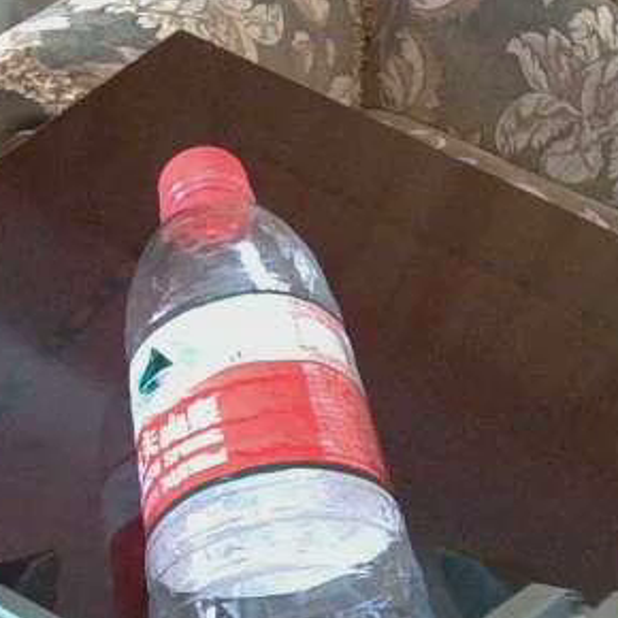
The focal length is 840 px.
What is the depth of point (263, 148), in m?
0.384
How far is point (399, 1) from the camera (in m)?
1.181
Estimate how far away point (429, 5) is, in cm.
116.6
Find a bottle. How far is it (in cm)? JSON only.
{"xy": [275, 527], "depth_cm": 18.0}
